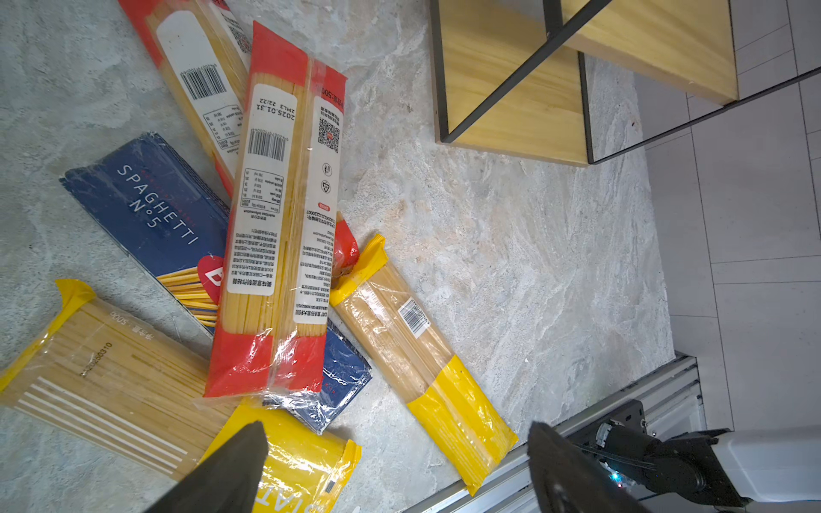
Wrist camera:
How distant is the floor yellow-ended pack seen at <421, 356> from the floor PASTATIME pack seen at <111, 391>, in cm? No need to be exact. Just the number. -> 26
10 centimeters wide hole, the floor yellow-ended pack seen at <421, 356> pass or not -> yes
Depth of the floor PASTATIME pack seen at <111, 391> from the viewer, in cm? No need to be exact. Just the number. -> 21
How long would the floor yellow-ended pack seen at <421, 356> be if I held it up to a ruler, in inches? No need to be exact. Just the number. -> 11
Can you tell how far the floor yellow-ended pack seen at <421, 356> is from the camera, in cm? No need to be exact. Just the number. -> 32
